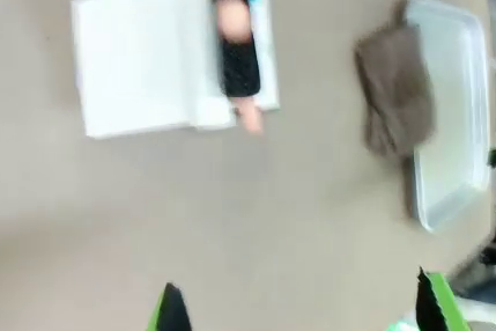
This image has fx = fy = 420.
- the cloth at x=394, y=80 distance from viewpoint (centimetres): 53
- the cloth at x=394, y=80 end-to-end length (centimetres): 18
